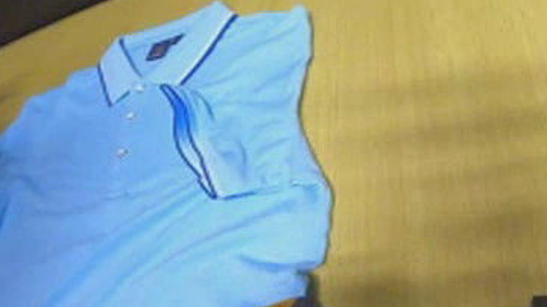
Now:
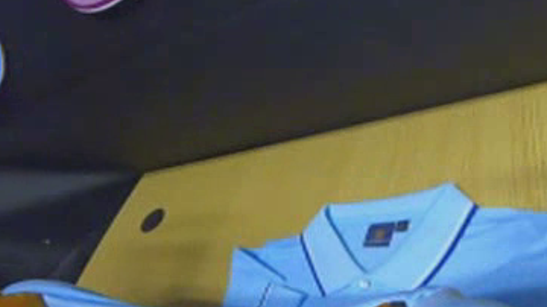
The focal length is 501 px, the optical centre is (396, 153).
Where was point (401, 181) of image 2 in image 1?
[180, 12]
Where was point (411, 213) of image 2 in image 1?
[184, 29]
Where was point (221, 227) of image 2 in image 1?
[37, 77]
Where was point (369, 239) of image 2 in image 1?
[151, 54]
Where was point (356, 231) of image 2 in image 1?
[141, 51]
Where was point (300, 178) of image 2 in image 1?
[104, 29]
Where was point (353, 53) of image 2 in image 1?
out of view
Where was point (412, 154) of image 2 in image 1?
out of view
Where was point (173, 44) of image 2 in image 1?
out of view
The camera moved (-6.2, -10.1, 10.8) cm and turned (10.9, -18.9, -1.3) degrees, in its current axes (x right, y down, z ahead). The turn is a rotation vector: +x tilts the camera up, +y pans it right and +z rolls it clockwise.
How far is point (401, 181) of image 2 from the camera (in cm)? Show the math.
In image 1: (180, 12)
Lens distortion: too large to triangulate
Estimated depth ~ 46.4 cm
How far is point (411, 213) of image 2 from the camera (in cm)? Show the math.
In image 1: (184, 29)
Lens distortion: too large to triangulate
Estimated depth ~ 40.8 cm
